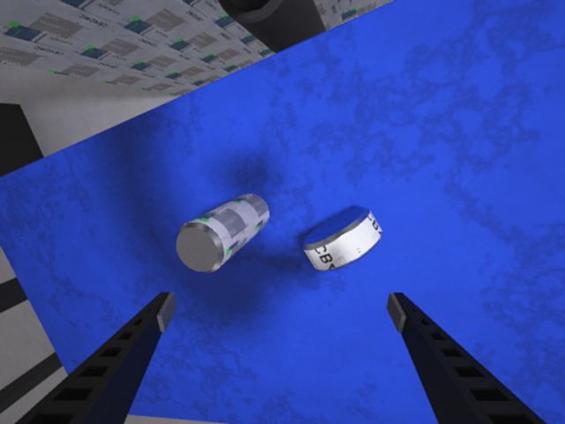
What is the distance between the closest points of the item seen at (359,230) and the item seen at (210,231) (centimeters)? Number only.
5.9
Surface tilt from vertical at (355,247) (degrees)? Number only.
65
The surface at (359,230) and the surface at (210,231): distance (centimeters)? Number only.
14.3
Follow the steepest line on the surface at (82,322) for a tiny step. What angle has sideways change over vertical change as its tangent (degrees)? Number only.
90
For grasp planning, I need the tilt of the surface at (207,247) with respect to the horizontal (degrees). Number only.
0
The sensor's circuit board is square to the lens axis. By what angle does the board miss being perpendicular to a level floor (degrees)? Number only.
66
